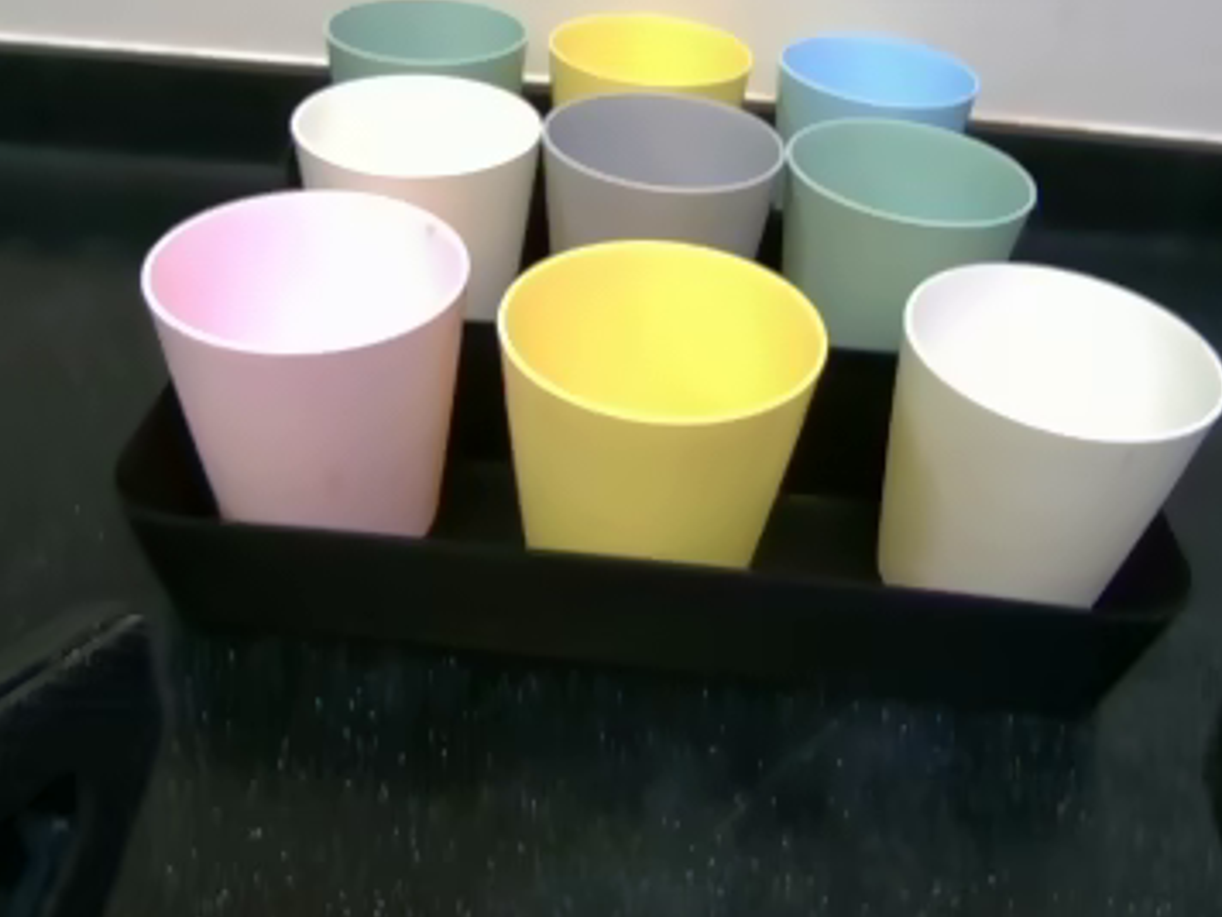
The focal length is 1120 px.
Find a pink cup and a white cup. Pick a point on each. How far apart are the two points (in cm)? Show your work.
Pink cup: at (300, 362), depth: about 24.2 cm
White cup: at (1045, 434), depth: about 23.6 cm
Difference in the image plane: about 16.0 cm
Depth difference = 24.2 - 23.6 = 0.6 cm
Distance = sqrt(difference in the image plane^2 + depth difference^2) = sqrt(16.0^2 + 0.6^2) = 16.0 cm
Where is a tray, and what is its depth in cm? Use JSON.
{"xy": [653, 616], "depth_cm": 27.3}
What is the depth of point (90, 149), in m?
0.48
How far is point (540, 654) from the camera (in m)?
0.28
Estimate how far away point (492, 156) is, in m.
0.36
